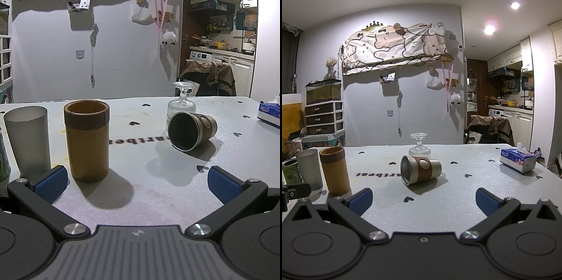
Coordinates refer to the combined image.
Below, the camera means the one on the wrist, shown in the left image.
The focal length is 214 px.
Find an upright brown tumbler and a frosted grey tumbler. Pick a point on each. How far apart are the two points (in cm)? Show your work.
Upright brown tumbler: pixel (86, 138), depth ≈ 31.2 cm
Frosted grey tumbler: pixel (27, 137), depth ≈ 30.2 cm
Offset in the image plane ≈ 9.6 cm
Depth offset = 31.2 - 30.2 = 1.0 cm
Straight-line distance = sqrt(offset in the image plane^2 + depth offset^2) = sqrt(9.6^2 + 1.0^2) = 9.7 cm
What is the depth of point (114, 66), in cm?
135.9
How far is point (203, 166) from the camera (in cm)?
39.6
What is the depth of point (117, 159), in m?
0.41
